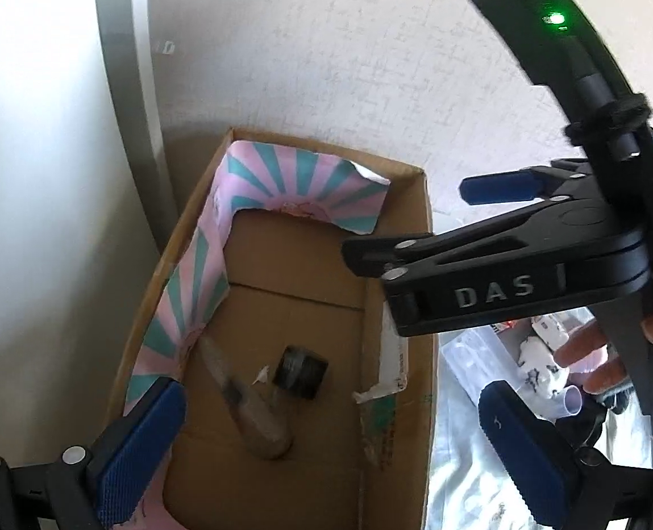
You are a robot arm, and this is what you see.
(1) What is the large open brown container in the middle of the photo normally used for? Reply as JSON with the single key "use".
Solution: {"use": "storing or shipping items"}
(2) Of the two, the surface at (496,287) and the small black round jar @ (302,372), which one is farther back? Answer in a sentence.
Solution: Comparing how far the surface at (496,287) and the small black round jar @ (302,372) are from the camera, the farther is the small black round jar @ (302,372).
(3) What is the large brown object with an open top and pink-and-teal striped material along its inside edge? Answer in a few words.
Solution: An open cardboard box
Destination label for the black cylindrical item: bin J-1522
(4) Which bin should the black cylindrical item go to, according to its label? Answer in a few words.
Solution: Bin J-1522
(5) At what distance from the camera does the open cardboard box @ (416,389) appear? Answer in a sentence.
Solution: From where the picture was taken, the open cardboard box @ (416,389) is about 190 millimetres away.
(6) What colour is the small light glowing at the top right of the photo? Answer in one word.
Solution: Green
